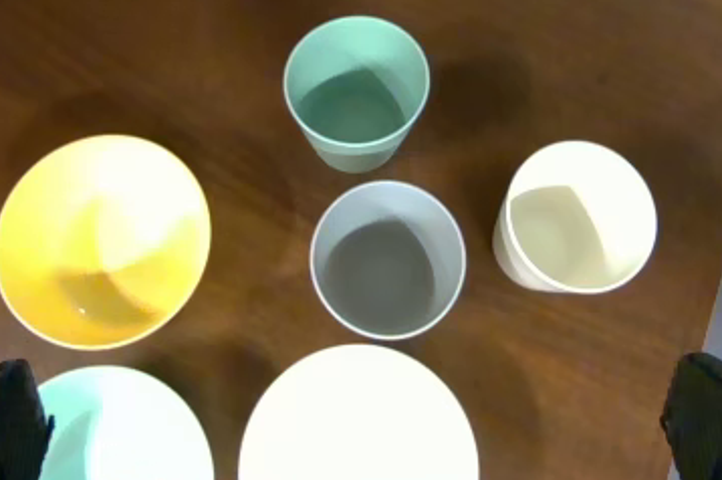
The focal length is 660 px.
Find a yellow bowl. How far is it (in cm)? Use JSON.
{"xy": [103, 230], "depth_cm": 40.4}
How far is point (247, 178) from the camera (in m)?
0.420
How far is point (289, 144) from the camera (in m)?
0.428
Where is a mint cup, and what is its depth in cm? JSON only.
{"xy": [357, 65], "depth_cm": 40.0}
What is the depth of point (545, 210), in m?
0.402
